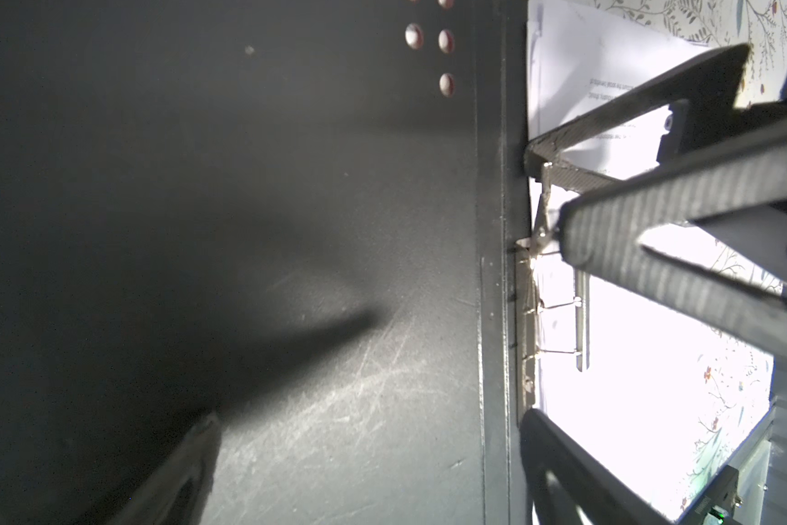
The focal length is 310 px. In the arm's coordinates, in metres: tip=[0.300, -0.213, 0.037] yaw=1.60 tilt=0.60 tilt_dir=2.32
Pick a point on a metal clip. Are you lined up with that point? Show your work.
Metal clip: pixel (581, 319)
Spot straight below the gripper: (338, 394)
Gap right in the image ~ 0.154 m
Gap up in the image ~ 0.005 m
Image right, in the arm's axes = (cos(yaw), sin(yaw)) = (cos(1.60), sin(1.60)) = (-0.029, 1.000)
Image up, in the arm's axes = (-sin(yaw), cos(yaw)) = (-1.000, -0.029)
Move = gap right * image right + gap up * image up = 0.154 * (-0.029, 1.000) + 0.005 * (-1.000, -0.029) = (-0.009, 0.154) m
Goal = tip + move = (0.300, -0.213) + (-0.009, 0.154) = (0.291, -0.059) m
Distance to move = sqrt((-0.009)**2 + 0.154**2) = 0.154 m
Lined up (within 0.02 m)? 0.154 >= 0.02, so no
